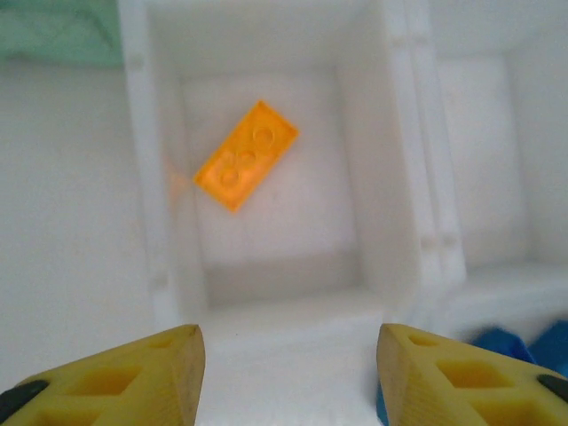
As a shutter curtain closes across the frame starting from the right, which is hidden last, the blue block @ (548,350) or the yellow-orange lego @ (263,137)?
Answer:
the yellow-orange lego
In the camera image, does the blue block @ (548,350) fail to be on the gripper's left?
Answer:
yes
With image rows numbered from the top starting at zero, is the row number of the yellow-orange lego @ (263,137) larger than that of the blue block @ (548,350)?
Answer:
no
